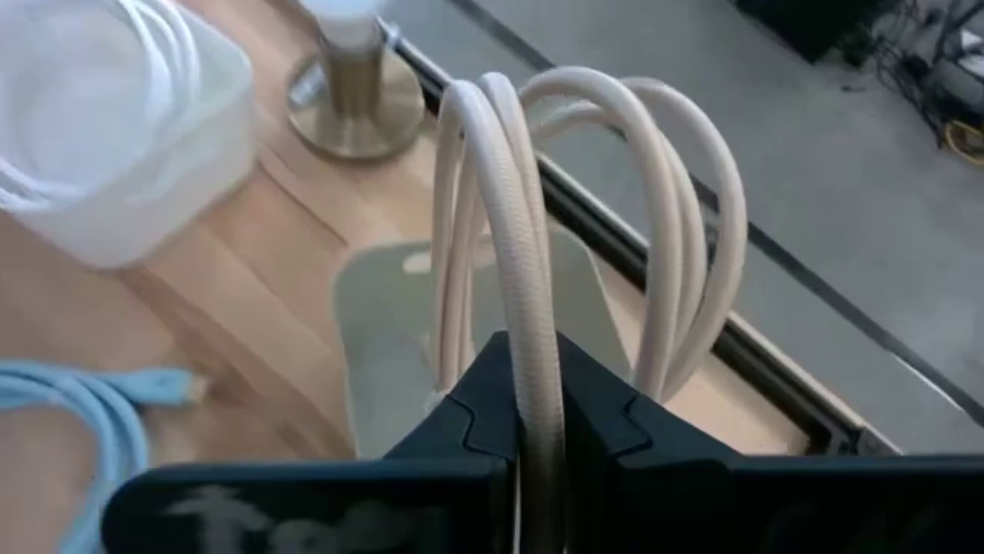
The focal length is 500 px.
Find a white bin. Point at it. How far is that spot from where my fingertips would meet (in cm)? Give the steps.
Where the fingertips would meet: pixel (538, 358), depth ≈ 10.9 cm
White bin: pixel (114, 223), depth ≈ 25.7 cm
Ahead = object depth - fingertip depth = 25.7 - 10.9 = 14.8 cm
Right of the fingertips ≈ -20.6 cm
Down from the fingertips ≈ -4.4 cm
Total distance = sqrt(ahead^2 + right^2 + down^2) = sqrt(14.8^2 + (-20.6)^2 + (-4.4)^2) = 25.7 cm
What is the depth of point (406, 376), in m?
0.28
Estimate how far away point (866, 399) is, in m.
1.43
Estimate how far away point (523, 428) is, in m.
0.07
